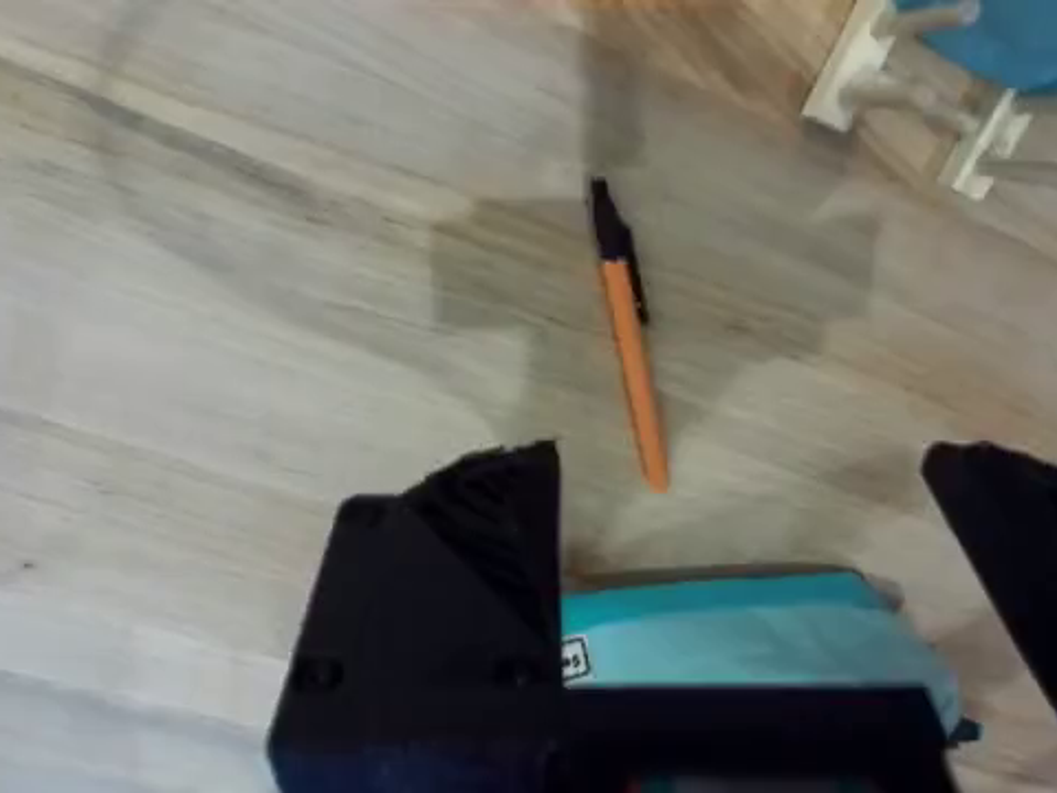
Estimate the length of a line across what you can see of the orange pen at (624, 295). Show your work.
True span ≈ 14.4 cm
Endpoints: (601, 180), (664, 491)
Apparent span = √((664 - 601)² + (491 - 180)²) = 317 px
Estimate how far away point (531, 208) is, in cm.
32.6
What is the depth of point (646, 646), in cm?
35.7
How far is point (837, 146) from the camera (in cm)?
32.9
